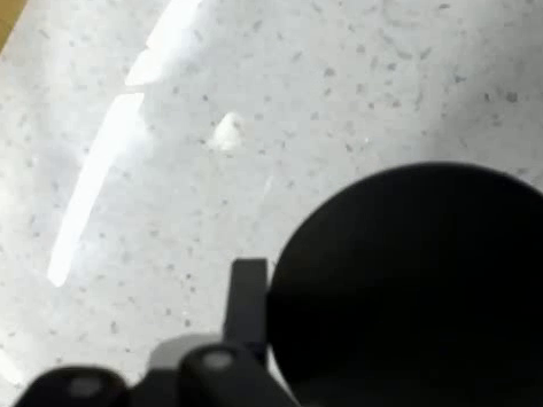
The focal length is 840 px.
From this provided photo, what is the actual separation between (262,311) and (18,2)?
15.1 cm

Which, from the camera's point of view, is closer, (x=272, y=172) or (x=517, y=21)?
(x=517, y=21)

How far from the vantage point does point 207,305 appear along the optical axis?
269mm

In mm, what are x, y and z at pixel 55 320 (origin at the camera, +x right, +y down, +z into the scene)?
(-72, 39, 278)

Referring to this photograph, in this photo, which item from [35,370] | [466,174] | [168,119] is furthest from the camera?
[35,370]

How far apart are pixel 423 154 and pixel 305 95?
0.125 feet

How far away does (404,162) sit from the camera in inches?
9.67

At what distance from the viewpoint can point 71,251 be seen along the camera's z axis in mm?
269

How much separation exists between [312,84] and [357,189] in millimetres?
102

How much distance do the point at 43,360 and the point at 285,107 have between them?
12.2 cm

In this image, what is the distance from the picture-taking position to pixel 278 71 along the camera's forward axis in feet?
0.793

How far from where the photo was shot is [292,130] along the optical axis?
24.7 cm

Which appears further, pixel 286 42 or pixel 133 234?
pixel 133 234

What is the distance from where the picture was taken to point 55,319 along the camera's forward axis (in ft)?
0.911

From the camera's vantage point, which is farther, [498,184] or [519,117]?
[519,117]

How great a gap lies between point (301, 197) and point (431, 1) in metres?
0.068

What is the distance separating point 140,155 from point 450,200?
0.133 meters

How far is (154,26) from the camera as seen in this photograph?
242mm

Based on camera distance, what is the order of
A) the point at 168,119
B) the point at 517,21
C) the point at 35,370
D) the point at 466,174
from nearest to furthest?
the point at 466,174, the point at 517,21, the point at 168,119, the point at 35,370

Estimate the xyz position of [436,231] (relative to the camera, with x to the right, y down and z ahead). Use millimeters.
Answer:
(28, 5, 144)

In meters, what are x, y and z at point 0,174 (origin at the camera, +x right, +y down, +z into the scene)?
(-0.085, -0.009, 0.263)

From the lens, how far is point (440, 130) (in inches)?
9.50

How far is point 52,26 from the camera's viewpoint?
0.246m
